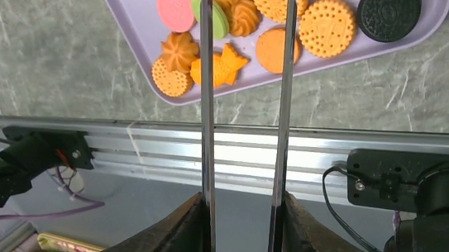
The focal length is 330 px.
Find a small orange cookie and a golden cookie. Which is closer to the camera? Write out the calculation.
Small orange cookie: at (174, 83), depth ≈ 36.5 cm
Golden cookie: at (327, 28), depth ≈ 27.1 cm
Compare the depths: 27.1 < 36.5
Closer to the camera: golden cookie
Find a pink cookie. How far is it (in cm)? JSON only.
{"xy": [174, 8], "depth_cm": 32.1}
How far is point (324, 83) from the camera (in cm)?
31.4
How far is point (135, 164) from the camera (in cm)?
49.7
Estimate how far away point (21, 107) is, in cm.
53.9
